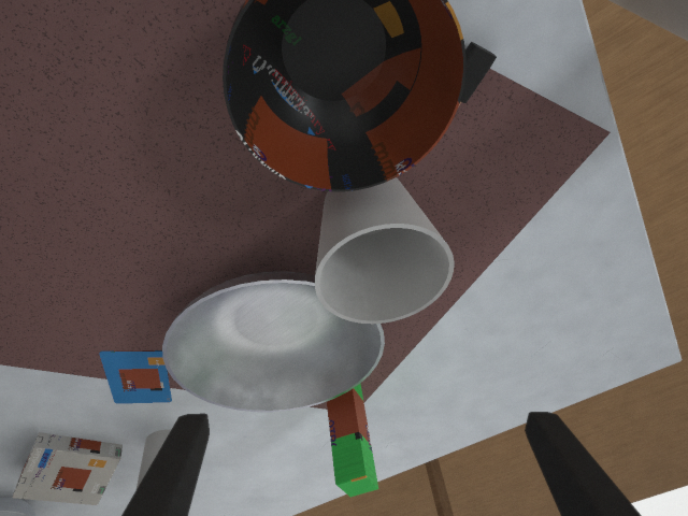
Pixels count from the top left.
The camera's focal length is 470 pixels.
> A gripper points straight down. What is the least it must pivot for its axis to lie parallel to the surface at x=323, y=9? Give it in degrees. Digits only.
90
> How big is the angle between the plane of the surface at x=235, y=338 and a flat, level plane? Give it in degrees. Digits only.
3
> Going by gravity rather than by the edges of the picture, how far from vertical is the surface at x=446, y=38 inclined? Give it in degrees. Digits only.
12
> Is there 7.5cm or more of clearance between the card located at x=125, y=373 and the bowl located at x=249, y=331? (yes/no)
No
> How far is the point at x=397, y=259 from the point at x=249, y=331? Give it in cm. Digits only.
15.7
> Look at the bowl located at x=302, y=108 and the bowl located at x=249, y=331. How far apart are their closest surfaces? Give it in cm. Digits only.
8.8
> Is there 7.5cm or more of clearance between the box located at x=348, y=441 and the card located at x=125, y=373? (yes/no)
Yes
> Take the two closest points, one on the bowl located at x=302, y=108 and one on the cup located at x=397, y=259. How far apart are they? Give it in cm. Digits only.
1.6
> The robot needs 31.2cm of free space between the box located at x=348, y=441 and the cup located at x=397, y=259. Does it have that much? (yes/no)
No
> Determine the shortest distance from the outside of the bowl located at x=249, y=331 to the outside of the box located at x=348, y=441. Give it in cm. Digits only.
1.3
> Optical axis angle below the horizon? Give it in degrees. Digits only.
46
